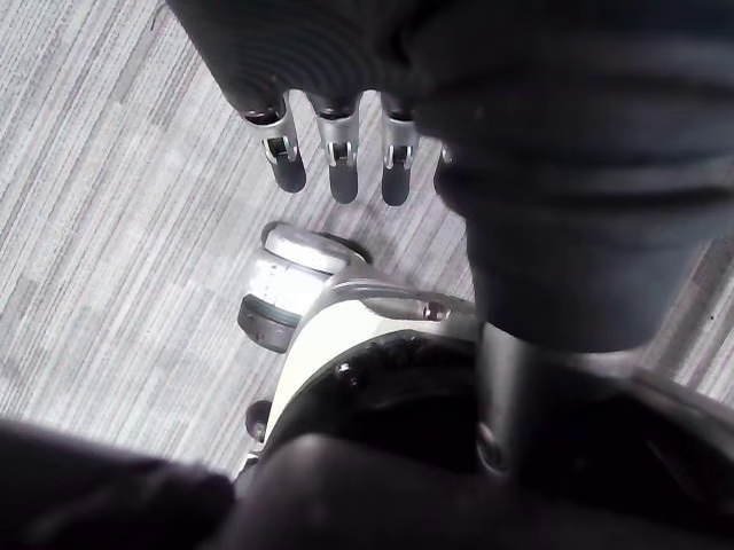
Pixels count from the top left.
(1) Checking: how far is pixel <223, 50> from my camera right now (cm)?
Solution: 8.3 centimeters
(2) How long would a straight line from pixel <294, 391> to pixel <708, 311> be (cm)?
Solution: 82.2 centimeters
(3) Camera-to-pixel <134, 232> range (cm)?
Solution: 58.8 centimeters
(4) Of pixel <294, 391> and pixel <124, 158>, which sits deeper in the scene?
Solution: pixel <124, 158>
(5) Between pixel <223, 50> and pixel <134, 232>, what's the distance (cm)?
Solution: 62.8 centimeters
(6) Give me the range from the camera to pixel <72, 323>. Measure in cm.
Solution: 59.3 centimeters
